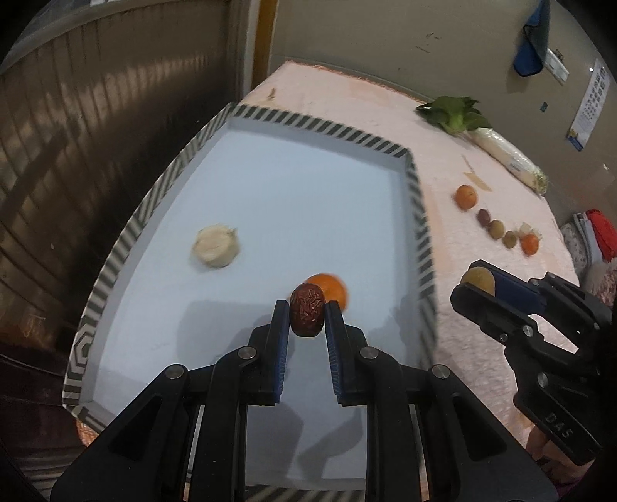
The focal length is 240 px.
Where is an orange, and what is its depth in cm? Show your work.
Position in the image: (332, 291)
Opposite edges: (316, 274), (346, 304)
Size in pixels = sqrt((346 - 316)^2 + (304 - 274)^2) = 42 px
Actual size: about 2.7 cm
Distance from the camera = focal length * actual size / size in pixels = 240 * 2.7 / 42 = 15.4 cm
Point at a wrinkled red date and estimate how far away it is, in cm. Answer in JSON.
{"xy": [306, 315], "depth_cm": 11.8}
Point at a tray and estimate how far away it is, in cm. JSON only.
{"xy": [418, 217], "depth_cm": 20.1}
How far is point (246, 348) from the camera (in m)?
0.08
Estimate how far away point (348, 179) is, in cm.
24.6
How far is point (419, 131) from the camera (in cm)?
37.8
